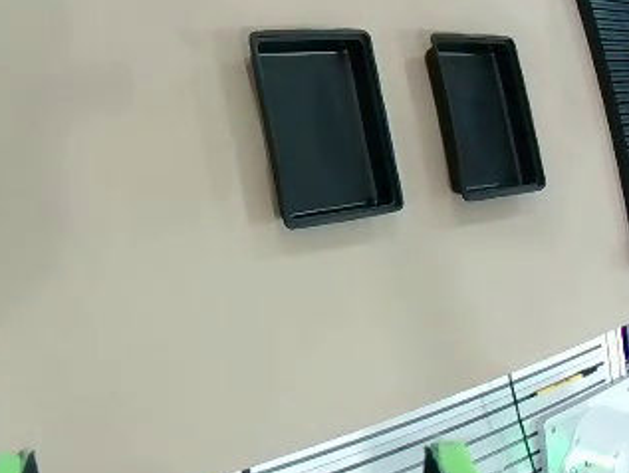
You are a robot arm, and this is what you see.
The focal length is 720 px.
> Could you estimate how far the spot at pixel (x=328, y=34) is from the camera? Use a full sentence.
From the lens, the spot at pixel (x=328, y=34) is about 695 millimeters away.
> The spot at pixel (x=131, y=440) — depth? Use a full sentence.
The spot at pixel (x=131, y=440) has a depth from the camera of 581 millimeters.
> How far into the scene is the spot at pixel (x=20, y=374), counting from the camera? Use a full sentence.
The camera sees the spot at pixel (x=20, y=374) at a depth of 538 millimeters.
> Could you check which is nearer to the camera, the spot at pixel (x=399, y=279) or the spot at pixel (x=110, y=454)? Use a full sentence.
Of the spot at pixel (x=399, y=279) and the spot at pixel (x=110, y=454), nearest the camera position is the spot at pixel (x=110, y=454).
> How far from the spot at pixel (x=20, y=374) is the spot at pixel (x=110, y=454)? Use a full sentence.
The actual distance between the spot at pixel (x=110, y=454) and the spot at pixel (x=20, y=374) is close to 103 millimeters.
